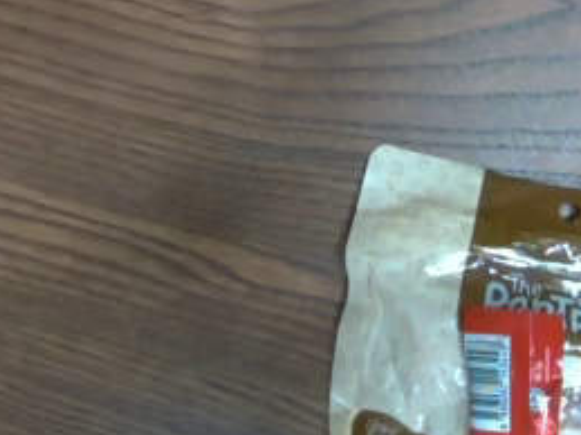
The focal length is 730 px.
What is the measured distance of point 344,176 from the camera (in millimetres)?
282

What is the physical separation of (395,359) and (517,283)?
0.169 ft

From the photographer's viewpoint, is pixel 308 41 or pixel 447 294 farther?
pixel 308 41

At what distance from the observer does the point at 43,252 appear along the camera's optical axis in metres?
0.30

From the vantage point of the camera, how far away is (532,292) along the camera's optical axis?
0.829 feet

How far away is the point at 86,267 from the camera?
0.30m

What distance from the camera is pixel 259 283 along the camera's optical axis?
0.29m

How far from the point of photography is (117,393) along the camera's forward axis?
297mm

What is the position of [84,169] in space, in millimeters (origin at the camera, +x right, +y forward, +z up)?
(-81, 295, 19)

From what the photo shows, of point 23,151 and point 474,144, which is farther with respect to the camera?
point 23,151

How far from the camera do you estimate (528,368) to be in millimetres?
239

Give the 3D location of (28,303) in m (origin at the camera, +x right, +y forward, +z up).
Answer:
(-0.106, 0.300, -0.035)

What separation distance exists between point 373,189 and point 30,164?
137 mm

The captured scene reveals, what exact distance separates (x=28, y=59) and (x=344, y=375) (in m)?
0.18

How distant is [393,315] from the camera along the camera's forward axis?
10.37 inches

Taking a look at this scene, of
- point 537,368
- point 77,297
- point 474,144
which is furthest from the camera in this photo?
point 77,297

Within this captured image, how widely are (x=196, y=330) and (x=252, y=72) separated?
10.4cm

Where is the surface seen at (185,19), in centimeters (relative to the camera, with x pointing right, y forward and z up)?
(-4.0, 28.7, 7.7)

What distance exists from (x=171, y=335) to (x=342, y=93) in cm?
11.7

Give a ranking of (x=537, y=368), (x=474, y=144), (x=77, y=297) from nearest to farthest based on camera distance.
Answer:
(x=537, y=368) → (x=474, y=144) → (x=77, y=297)

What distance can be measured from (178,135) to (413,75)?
0.309 ft

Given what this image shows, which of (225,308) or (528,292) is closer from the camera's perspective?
(528,292)

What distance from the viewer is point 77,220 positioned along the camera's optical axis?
0.970ft
